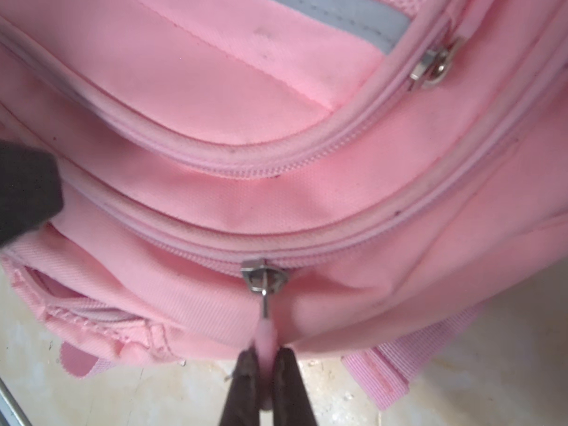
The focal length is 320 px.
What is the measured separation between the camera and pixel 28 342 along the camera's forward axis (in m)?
0.19

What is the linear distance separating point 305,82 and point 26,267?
0.13 metres

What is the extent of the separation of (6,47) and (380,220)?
0.15 meters

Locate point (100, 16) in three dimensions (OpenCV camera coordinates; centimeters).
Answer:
(-6.6, -6.6, 10.5)

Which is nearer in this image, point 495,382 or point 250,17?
point 250,17

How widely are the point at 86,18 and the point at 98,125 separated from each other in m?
0.04

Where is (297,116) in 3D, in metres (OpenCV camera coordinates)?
(0.003, -0.025, 0.087)

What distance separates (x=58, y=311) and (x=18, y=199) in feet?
0.23

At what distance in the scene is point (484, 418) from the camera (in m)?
0.14

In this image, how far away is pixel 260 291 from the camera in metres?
0.09

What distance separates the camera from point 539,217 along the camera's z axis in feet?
0.29

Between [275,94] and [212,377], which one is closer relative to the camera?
[275,94]

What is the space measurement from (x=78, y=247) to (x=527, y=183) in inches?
5.84

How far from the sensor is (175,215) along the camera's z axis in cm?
9.6

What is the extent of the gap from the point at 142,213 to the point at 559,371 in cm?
17.2

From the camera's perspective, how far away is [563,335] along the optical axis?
139 mm

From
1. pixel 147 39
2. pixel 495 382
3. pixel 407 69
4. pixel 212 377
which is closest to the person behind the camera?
pixel 407 69

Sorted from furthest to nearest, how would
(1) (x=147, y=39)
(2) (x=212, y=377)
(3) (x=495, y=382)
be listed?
1. (2) (x=212, y=377)
2. (3) (x=495, y=382)
3. (1) (x=147, y=39)

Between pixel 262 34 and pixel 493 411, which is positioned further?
pixel 493 411

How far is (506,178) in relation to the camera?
0.289ft

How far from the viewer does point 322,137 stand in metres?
0.08

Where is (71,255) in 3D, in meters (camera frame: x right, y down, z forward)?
(-0.083, 0.015, 0.116)

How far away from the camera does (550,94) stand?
0.08 metres
